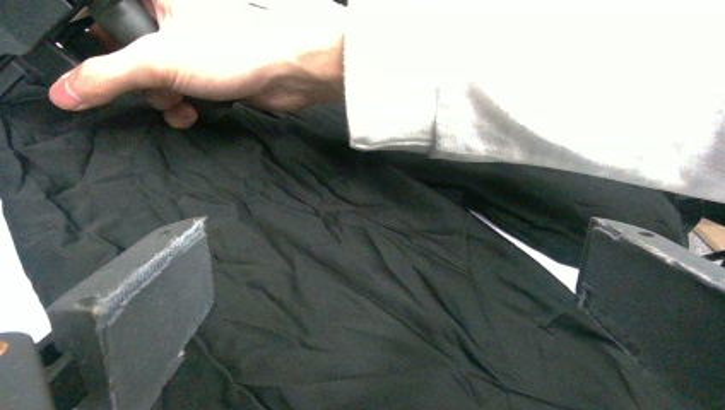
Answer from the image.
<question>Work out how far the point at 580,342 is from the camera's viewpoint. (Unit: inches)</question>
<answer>The point at 580,342 sits about 6.9 inches away.</answer>
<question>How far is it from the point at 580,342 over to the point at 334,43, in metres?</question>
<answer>Approximately 0.188 metres.</answer>
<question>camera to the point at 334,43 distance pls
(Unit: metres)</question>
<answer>I'd say 0.184 metres.</answer>
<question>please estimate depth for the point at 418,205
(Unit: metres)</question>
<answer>Somewhere near 0.224 metres.</answer>
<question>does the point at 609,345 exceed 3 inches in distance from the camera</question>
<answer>yes</answer>
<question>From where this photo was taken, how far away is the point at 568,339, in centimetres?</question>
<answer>17.6 centimetres or so.</answer>
